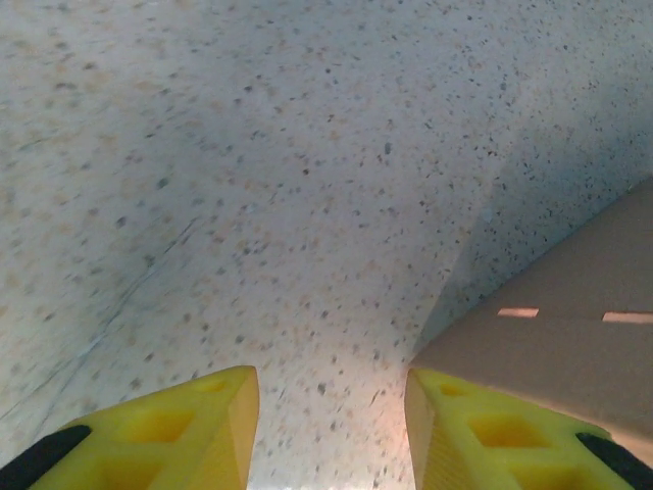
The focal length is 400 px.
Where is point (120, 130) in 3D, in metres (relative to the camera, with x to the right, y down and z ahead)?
(-0.070, -0.039, 0.134)

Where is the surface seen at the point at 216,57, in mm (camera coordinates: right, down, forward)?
(-41, -70, 149)

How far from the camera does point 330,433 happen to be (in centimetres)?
15.6

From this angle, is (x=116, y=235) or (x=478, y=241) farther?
(x=478, y=241)

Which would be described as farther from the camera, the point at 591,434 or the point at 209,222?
the point at 209,222

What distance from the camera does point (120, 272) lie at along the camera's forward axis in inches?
5.14

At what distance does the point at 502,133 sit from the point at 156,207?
0.565 ft

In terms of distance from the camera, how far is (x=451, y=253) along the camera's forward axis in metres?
0.187

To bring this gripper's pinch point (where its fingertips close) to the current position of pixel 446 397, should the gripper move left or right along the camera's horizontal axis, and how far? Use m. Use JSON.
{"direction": "right", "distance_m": 0.021}

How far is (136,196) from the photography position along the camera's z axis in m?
0.134

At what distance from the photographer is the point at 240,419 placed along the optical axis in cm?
7.8

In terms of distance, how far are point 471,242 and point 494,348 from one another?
6.5cm

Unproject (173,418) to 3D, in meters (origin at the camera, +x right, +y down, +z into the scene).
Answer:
(-0.028, 0.031, 0.071)

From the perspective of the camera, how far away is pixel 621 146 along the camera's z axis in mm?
249

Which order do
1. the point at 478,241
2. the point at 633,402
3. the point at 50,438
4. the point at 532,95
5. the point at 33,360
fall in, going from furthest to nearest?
the point at 532,95 > the point at 478,241 > the point at 33,360 > the point at 633,402 > the point at 50,438

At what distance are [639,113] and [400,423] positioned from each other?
0.255 metres

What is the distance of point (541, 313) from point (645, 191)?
14.8cm

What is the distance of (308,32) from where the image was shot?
0.165 m

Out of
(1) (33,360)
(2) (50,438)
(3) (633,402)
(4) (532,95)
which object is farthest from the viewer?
(4) (532,95)

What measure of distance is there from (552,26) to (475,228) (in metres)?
0.138

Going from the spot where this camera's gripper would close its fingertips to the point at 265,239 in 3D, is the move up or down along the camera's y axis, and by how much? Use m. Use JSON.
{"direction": "up", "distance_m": 0.036}

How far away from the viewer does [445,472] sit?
64 mm

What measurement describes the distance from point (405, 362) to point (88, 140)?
148mm

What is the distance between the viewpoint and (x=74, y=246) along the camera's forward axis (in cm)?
12.6

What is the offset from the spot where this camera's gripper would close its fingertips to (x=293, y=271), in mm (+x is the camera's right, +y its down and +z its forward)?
(-14, -24, 62)

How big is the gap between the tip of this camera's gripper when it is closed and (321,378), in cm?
6.6

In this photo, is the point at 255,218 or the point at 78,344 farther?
the point at 255,218
